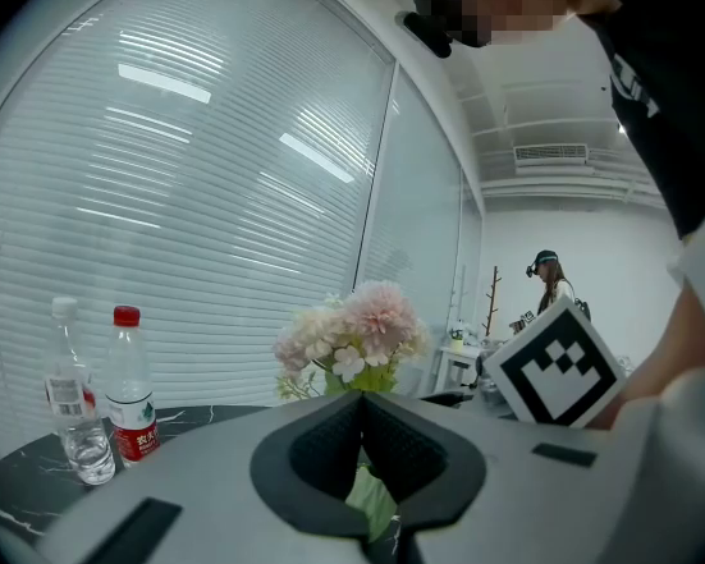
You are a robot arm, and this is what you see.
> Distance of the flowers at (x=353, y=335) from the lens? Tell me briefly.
Looks like 5.4 in.
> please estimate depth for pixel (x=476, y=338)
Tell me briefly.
The camera is 64.3 in from pixel (x=476, y=338).
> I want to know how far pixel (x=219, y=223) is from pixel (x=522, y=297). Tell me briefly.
About 115.0 in, straight-line.
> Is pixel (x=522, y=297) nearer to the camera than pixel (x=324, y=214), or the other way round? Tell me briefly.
That would be pixel (x=324, y=214).
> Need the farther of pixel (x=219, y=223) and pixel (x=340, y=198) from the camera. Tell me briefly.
Pixel (x=340, y=198), by depth.
